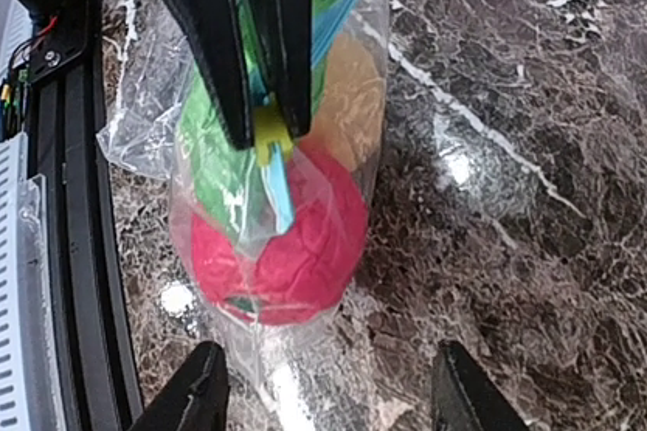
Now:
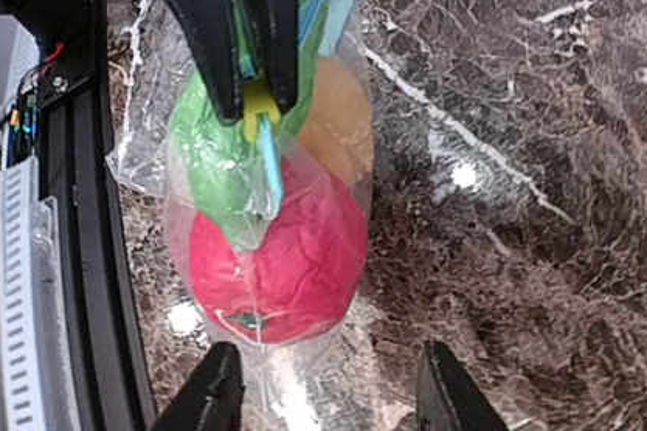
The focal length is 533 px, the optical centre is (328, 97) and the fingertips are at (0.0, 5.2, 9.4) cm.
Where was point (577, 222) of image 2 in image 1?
[587, 215]
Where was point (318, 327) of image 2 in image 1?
[313, 316]
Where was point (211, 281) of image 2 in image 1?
[211, 265]
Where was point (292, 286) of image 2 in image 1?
[290, 274]
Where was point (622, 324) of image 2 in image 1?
[631, 324]
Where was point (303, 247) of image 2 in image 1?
[302, 237]
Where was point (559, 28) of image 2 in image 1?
[571, 13]
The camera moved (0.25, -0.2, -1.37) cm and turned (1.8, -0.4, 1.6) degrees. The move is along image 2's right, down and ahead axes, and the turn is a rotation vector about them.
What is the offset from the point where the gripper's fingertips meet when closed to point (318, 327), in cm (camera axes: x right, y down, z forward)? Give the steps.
In image 1: (313, 316)
Lens distortion: too large to triangulate
Depth ≈ 16.1 cm
Right of the camera ≈ -0.3 cm
Down from the camera ≈ 7.4 cm
From the fingertips = (right, down, depth) − fingertips = (-0.3, 7.4, 16.1) − (0.0, 5.2, 9.4) = (-0.3, 2.2, 6.7) cm
Would the fingertips close on that exact spot? no
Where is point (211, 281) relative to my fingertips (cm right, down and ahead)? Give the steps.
In image 1: (211, 265)
Lens distortion: too large to triangulate
Depth ≈ 14.8 cm
Right of the camera ≈ -3.4 cm
Down from the camera ≈ 5.4 cm
From the fingertips = (right, down, depth) − fingertips = (-3.4, 5.4, 14.8) − (0.0, 5.2, 9.4) = (-3.4, 0.2, 5.4) cm
Would the fingertips close on that exact spot? no
